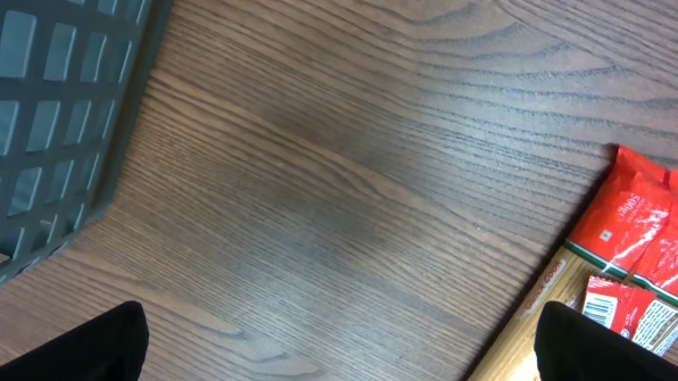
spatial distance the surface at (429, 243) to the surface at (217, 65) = 196 millimetres
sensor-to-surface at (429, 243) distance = 263 millimetres
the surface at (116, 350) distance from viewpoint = 82 millimetres
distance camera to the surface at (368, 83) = 248 millimetres
